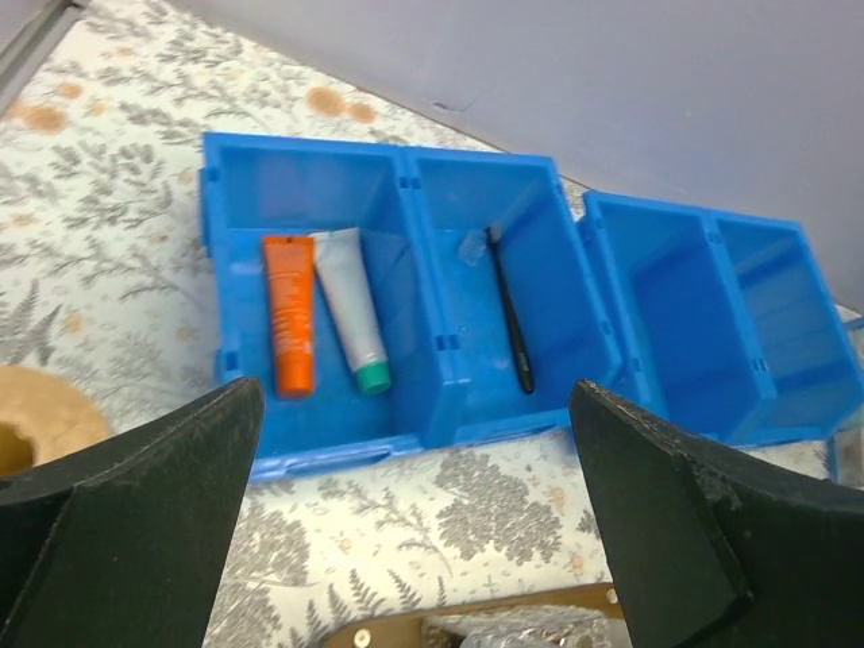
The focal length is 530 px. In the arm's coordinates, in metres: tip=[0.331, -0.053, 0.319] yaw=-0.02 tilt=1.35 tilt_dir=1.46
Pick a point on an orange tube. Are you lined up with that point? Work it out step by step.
Orange tube: at (289, 255)
Where the gripper would land if lowered straight down: (267, 513)
Gap right in the image ≈ -0.013 m (measured parallel to the ground, though from here the point appears right of the landing spot)
Gap up in the image ≈ 0.210 m
Image right, in the arm's axes = (cos(yaw), sin(yaw)) = (cos(-0.02), sin(-0.02)) = (1.000, -0.020)
Image up, in the arm's axes = (-sin(yaw), cos(yaw)) = (0.020, 1.000)
Move = gap right × image right + gap up × image up = -0.013 × (1.000, -0.020) + 0.210 × (0.020, 1.000) = (-0.009, 0.210) m
Target = tip + move = (0.331, -0.053) + (-0.009, 0.210) = (0.322, 0.157) m
Length of the move = √((-0.009)² + 0.210²) = 0.210 m
Lined up (within 0.02 m)? 0.210 ≥ 0.02, so no
